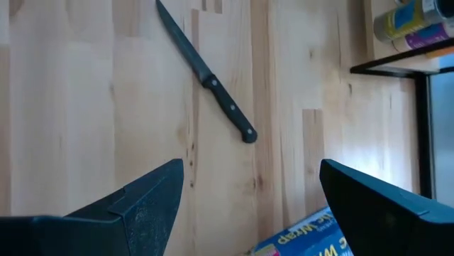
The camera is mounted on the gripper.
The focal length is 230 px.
Q1. For alignment with the knife located at (x=208, y=80), how much vertical motion in the tool frame does the gripper need, in inches?
A1. up 0.4in

Q2. Quick one: lateral offset from the jaws to the knife located at (x=208, y=80), in inches?
A2. left 1.5in

Q3. How far must the jaws travel forward to reach the level of the knife located at (x=208, y=80), in inches?
A3. about 7.6in

